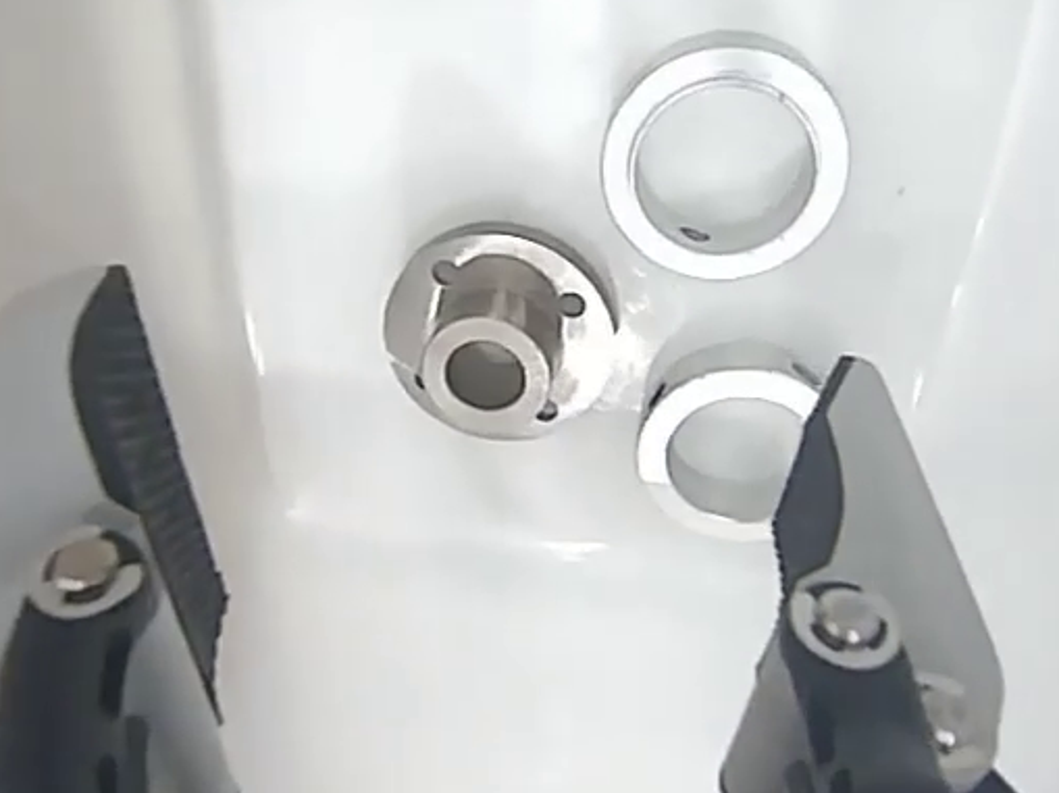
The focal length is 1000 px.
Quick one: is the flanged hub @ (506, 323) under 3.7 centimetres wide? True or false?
false
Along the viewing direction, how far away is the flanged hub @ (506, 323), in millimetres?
218
